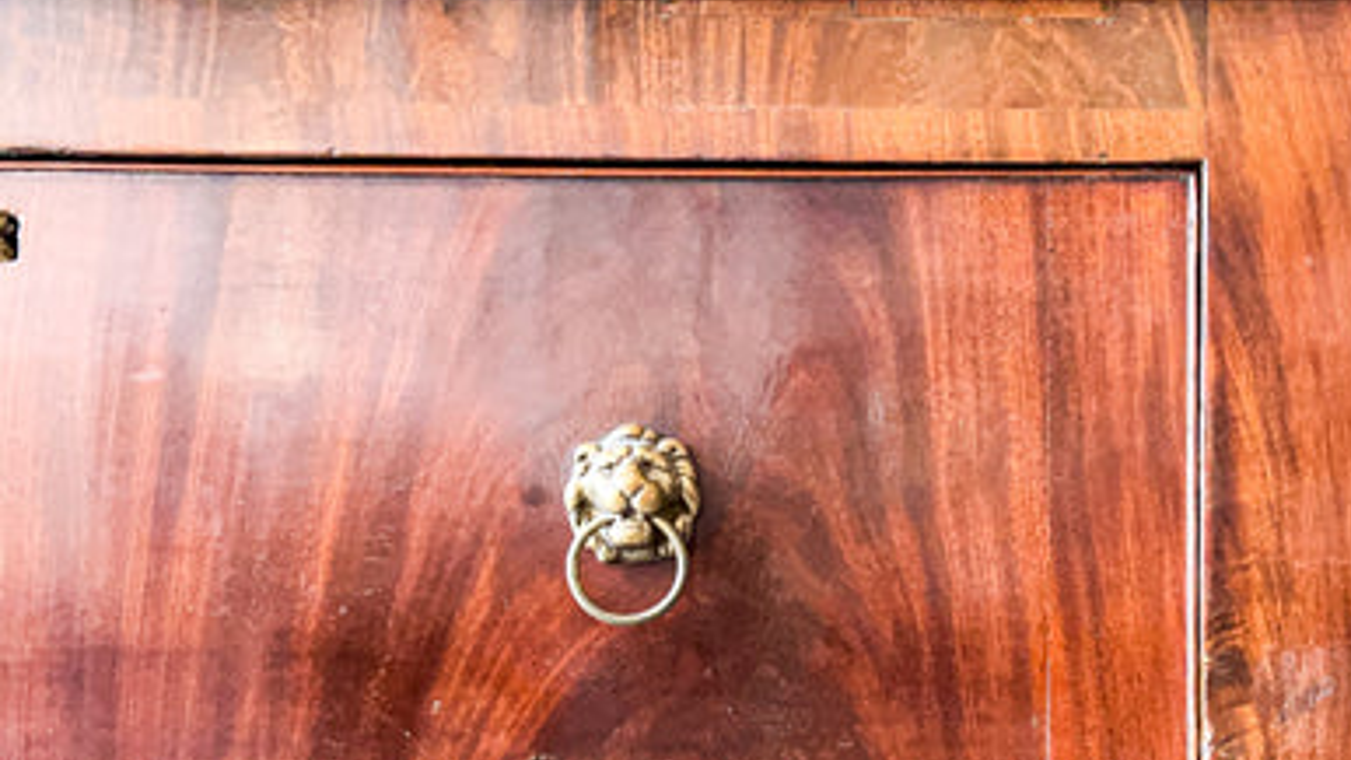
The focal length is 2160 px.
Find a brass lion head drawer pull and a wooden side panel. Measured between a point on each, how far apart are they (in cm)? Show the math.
Brass lion head drawer pull: at (631, 513), depth ≈ 82.5 cm
Wooden side panel: at (1331, 429), depth ≈ 83.8 cm
Offset across the image ≈ 27.2 cm
Depth offset = 83.8 − 82.5 = 1.3 cm
Total distance = √(offset across the image² + depth offset²) = √(27.2² + 1.3²) = 27.2 cm
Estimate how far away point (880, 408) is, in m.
0.85
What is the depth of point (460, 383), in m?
0.85
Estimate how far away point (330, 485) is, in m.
0.85
